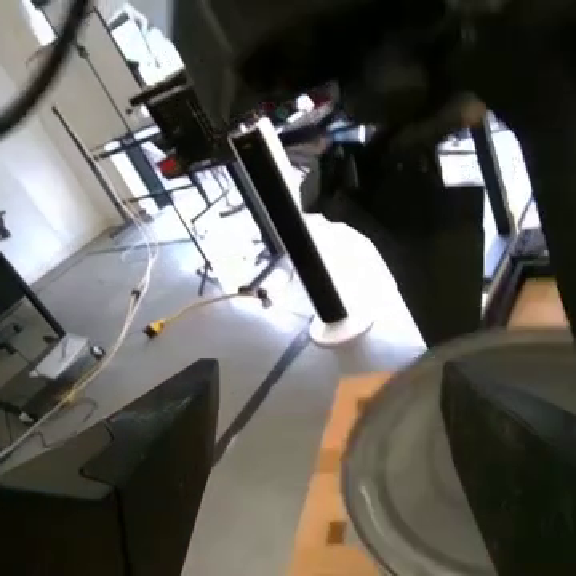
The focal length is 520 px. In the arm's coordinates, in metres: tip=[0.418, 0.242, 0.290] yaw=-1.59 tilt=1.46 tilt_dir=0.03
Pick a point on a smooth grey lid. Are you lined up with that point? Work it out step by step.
Smooth grey lid: pixel (412, 464)
Where the gripper would land if lowered vertically: (402, 513)
Offset right in the picture ≈ 0.007 m
Offset up in the picture ≈ 0.011 m
Picture right, in the arm's axes = (cos(yaw), sin(yaw)) = (cos(-1.59), sin(-1.59)) = (-0.019, -1.000)
Picture up, in the arm's axes = (-sin(yaw), cos(yaw)) = (1.000, -0.019)
Move = offset right * picture right + offset up * picture up = 0.007 * (-0.019, -1.000) + 0.011 * (1.000, -0.019) = (0.011, -0.007) m
Goal = tip + move = (0.418, 0.242) + (0.011, -0.007) = (0.429, 0.235) m
Length of the move = sqrt(0.011^2 + (-0.007)^2) = 0.013 m
Lined up (within 0.02 m)? 0.013 < 0.02, so yes
